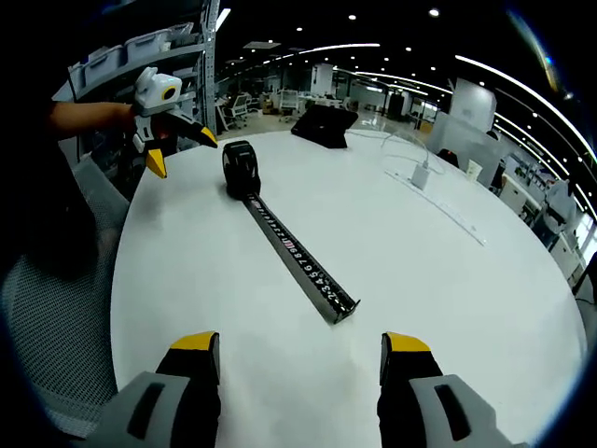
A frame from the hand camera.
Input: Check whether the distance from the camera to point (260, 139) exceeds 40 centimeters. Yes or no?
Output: yes
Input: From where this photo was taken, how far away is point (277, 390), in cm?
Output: about 12.0 centimeters
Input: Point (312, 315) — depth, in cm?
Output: about 17.3 centimeters
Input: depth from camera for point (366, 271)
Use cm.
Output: about 21.6 centimeters
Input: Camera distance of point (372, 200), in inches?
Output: about 13.1 inches
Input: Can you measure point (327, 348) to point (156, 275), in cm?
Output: about 20.3 centimeters
